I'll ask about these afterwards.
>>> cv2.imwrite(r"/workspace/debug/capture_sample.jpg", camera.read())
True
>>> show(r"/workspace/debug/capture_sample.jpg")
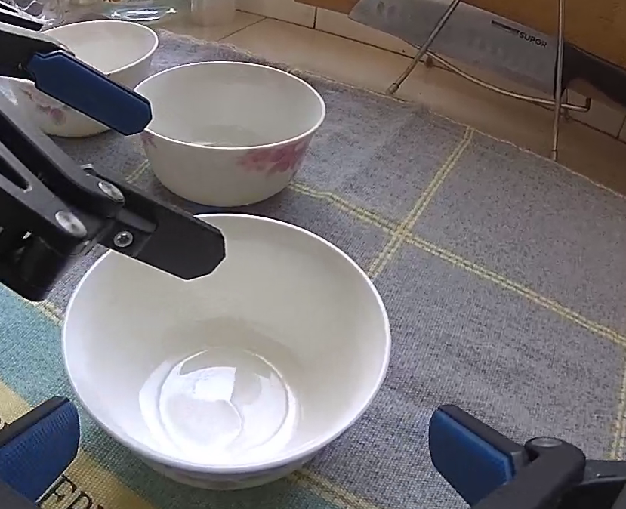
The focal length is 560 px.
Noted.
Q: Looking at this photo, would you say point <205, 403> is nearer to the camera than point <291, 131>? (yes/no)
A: Yes.
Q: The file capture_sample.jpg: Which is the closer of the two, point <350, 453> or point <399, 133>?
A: point <350, 453>
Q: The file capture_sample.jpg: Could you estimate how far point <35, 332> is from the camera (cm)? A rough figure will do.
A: 22
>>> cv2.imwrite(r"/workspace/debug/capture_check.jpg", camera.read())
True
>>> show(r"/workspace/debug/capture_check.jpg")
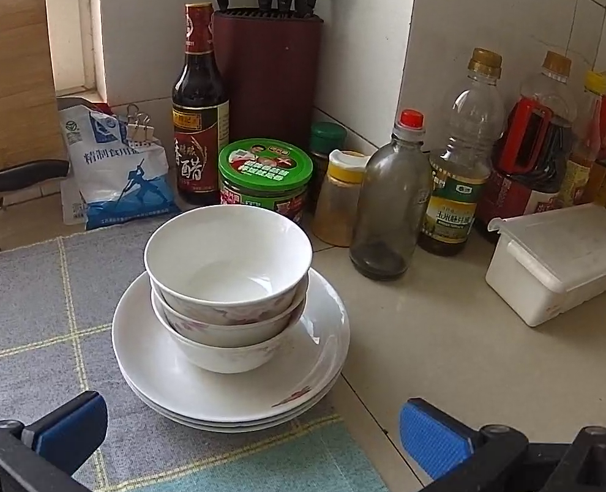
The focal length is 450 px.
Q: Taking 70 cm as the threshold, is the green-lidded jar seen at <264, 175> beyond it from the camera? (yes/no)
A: No.
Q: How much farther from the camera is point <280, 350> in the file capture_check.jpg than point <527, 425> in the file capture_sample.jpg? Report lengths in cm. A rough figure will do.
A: 11
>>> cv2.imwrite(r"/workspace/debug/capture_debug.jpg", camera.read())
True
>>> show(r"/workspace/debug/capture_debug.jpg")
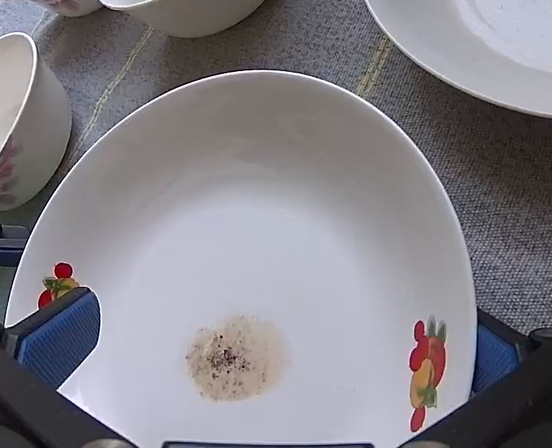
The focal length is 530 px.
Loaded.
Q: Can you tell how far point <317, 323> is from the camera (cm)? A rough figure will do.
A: 16
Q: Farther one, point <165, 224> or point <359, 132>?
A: point <165, 224>
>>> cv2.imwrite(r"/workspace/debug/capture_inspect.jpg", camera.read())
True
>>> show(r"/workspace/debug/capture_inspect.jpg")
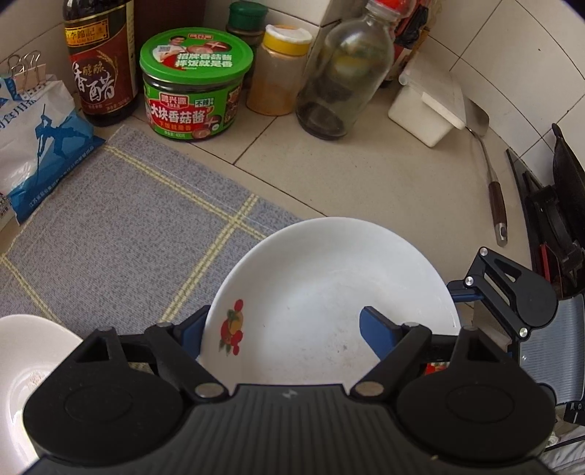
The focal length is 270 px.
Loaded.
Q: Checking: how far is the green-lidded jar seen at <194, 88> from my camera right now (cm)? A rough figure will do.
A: 18
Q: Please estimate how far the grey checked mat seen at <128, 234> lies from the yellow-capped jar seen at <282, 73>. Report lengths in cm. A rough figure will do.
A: 20
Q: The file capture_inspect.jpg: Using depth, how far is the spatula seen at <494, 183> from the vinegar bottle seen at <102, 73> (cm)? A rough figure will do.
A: 53
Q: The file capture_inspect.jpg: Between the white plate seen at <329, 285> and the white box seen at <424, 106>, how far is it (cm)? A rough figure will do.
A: 29
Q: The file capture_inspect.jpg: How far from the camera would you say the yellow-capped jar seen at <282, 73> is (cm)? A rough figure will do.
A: 23
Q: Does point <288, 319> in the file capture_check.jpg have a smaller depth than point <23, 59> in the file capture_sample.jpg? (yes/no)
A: No.
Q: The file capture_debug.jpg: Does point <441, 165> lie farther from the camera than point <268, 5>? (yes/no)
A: No.
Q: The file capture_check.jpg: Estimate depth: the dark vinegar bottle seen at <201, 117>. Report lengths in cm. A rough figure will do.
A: 48
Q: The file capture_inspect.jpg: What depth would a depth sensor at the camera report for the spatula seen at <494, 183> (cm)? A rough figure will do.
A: 34
